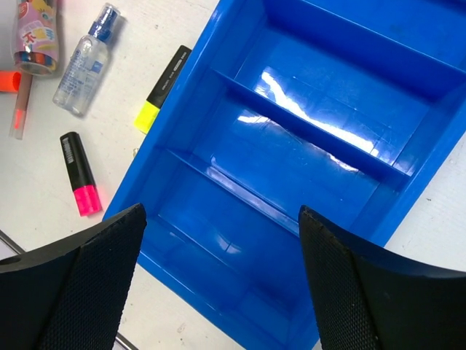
Should you shift left or right to be lined up with the blue tray seen at x=175, y=124?
Answer:
Left.
What's the remaining forward stroke to the blue tray seen at x=175, y=124?
Answer:
115 millimeters.
